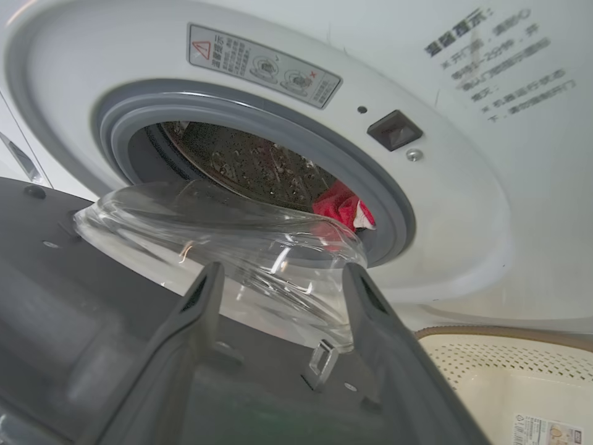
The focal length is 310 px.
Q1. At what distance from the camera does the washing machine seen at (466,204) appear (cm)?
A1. approximately 21.4 cm

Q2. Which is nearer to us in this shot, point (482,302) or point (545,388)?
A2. point (482,302)

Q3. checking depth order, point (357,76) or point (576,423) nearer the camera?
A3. point (357,76)

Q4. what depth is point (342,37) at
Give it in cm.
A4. approximately 11.9 cm

